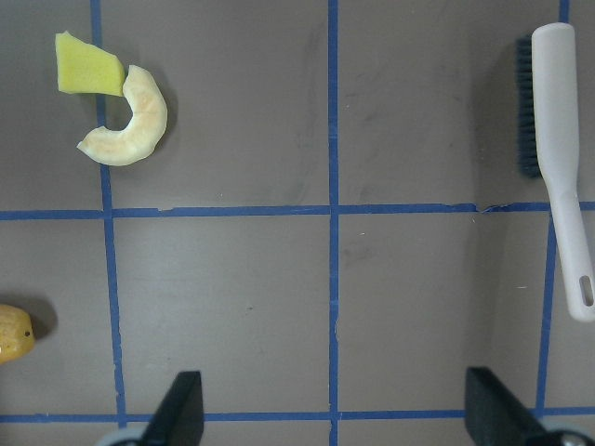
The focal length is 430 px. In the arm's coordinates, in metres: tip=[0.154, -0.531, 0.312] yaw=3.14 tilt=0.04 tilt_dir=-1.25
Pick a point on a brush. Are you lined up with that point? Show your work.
Brush: at (558, 139)
Where the gripper would land: (314, 259)
Offset right in the image ≈ 0.227 m
Offset up in the image ≈ 0.118 m
Image right, in the arm's axes = (cos(yaw), sin(yaw)) = (cos(3.14), sin(3.14)) = (-1.000, 0.002)
Image up, in the arm's axes = (-sin(yaw), cos(yaw)) = (-0.002, -1.000)
Move = offset right × image right + offset up × image up = 0.227 × (-1.000, 0.002) + 0.118 × (-0.002, -1.000) = (-0.227, -0.118) m
Goal = tip + move = (0.154, -0.531) + (-0.227, -0.118) = (-0.073, -0.649) m
Length of the move = √((-0.227)² + (-0.118)²) = 0.256 m
Lined up (within 0.02 m)? 0.256 ≥ 0.02, so no
